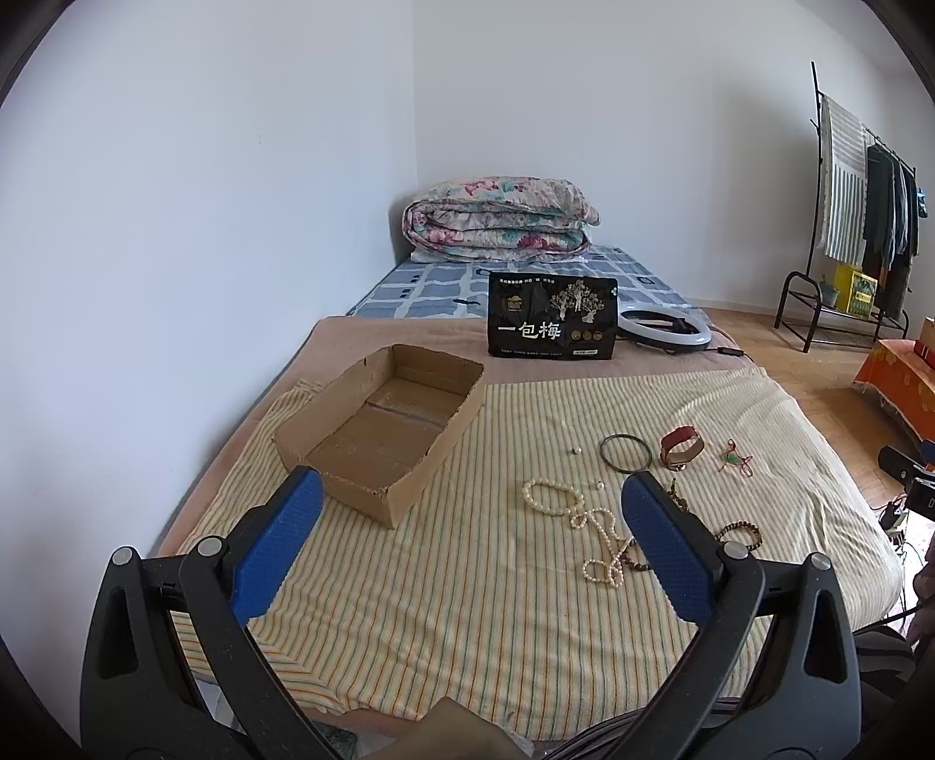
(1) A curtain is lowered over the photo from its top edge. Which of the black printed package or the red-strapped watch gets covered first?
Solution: the black printed package
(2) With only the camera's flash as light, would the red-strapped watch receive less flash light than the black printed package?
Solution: no
